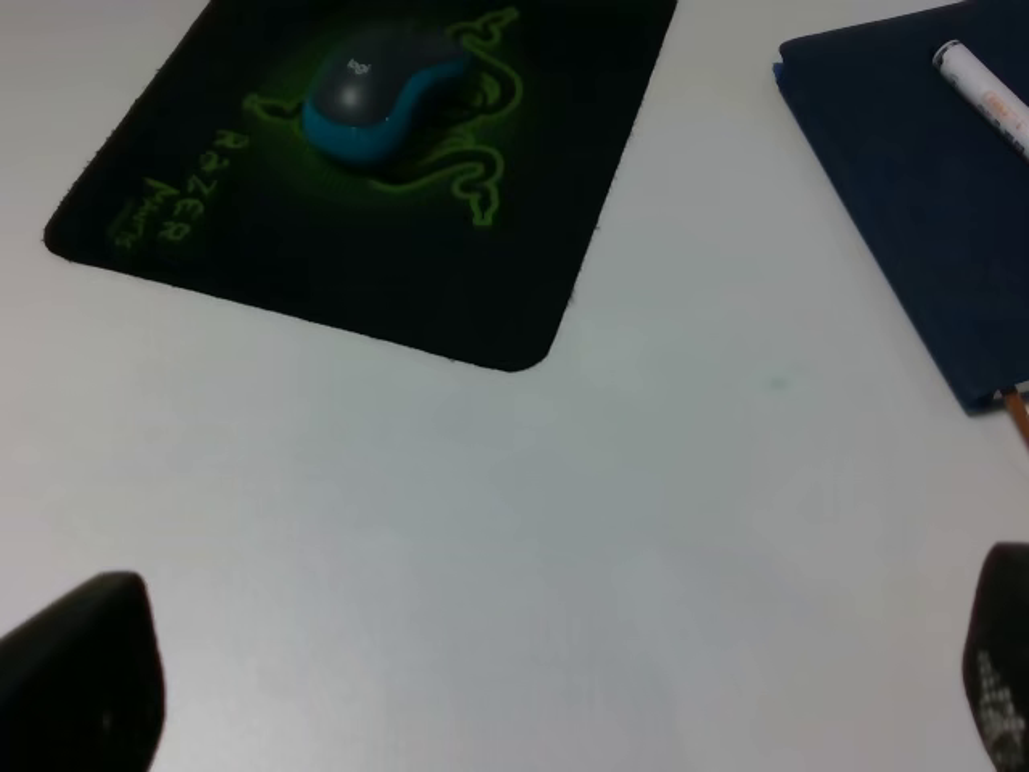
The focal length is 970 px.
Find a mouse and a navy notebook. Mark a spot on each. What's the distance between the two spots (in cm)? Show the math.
Mouse: at (373, 84), depth: about 45.0 cm
Navy notebook: at (930, 184), depth: about 43.6 cm
Difference across the image: about 25.4 cm
Depth difference = 45.0 - 43.6 = 1.4 cm
Distance = sqrt(difference across the image^2 + depth difference^2) = sqrt(25.4^2 + 1.4^2) = 25.4 cm
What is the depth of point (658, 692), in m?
0.339
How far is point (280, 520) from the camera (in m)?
0.379
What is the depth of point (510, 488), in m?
0.381
